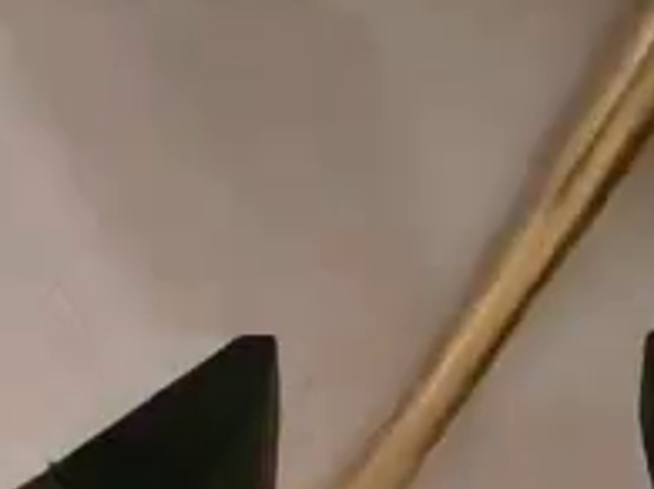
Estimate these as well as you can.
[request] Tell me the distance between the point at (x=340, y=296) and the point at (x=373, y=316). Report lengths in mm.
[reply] About 5 mm
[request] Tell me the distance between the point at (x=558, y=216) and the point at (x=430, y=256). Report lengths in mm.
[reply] About 16 mm
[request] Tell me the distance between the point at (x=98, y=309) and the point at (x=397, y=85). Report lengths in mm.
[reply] About 55 mm
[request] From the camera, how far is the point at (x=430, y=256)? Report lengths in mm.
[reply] About 128 mm
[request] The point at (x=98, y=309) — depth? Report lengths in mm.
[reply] About 147 mm
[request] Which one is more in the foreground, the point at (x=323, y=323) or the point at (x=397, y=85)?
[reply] The point at (x=397, y=85)
